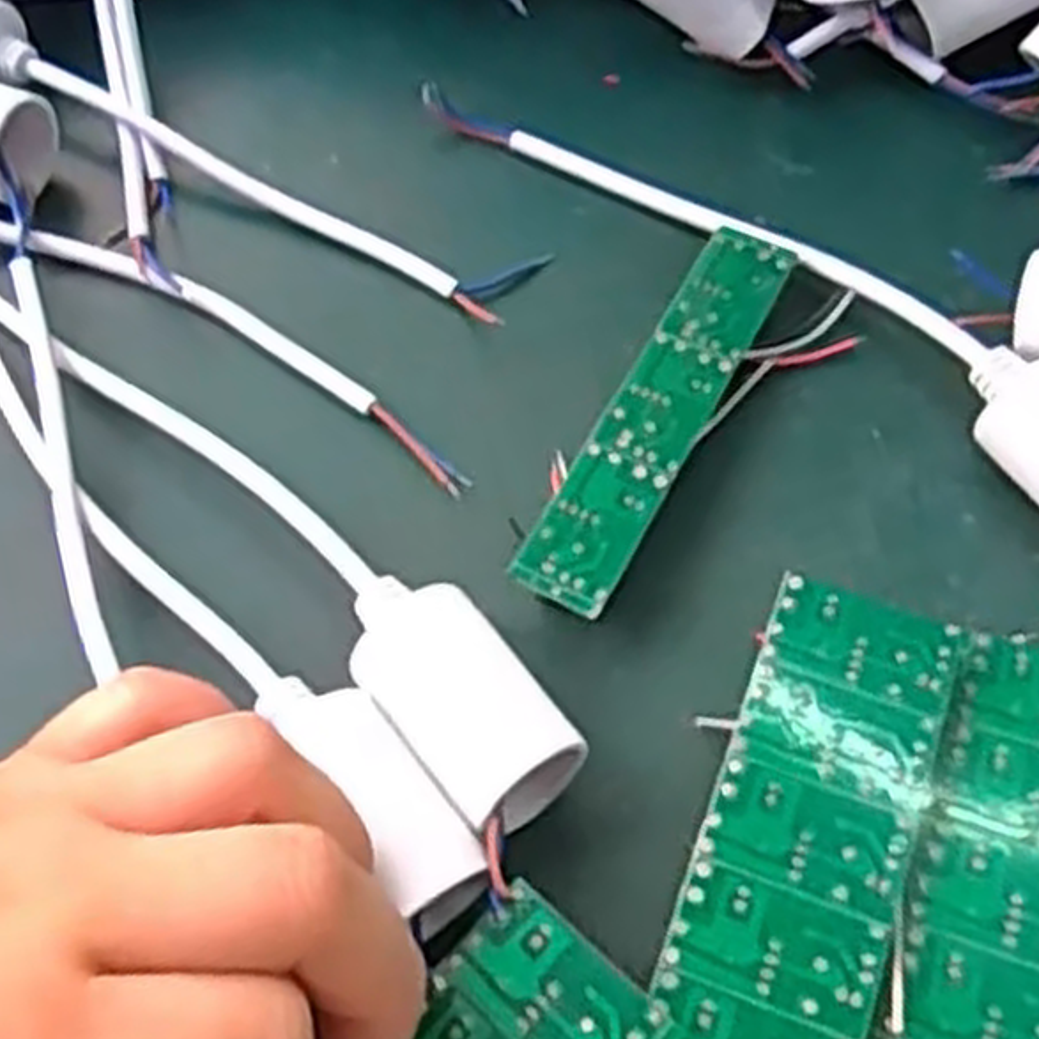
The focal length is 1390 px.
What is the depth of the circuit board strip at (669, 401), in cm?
31.6
